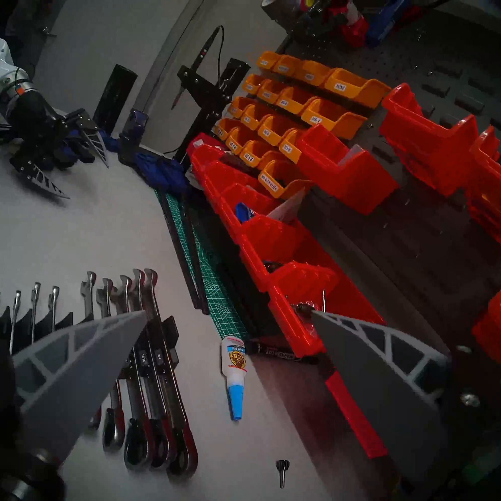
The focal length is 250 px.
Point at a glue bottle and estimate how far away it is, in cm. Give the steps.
Location: (233, 371)
Edges: (232, 336), (236, 420)
Span in pixels = sqrt((236 - 232)^2 + (420 - 336)^2) = 84 px
Actual span ≈ 10.7 cm
Depth = focal length * actual span / span in pixels = 250 * 10.7 / 84 = 31.8 cm
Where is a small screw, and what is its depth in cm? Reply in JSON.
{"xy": [281, 471], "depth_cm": 24.2}
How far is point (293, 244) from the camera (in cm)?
45.0
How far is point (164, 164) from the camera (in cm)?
61.8
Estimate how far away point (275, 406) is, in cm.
32.0
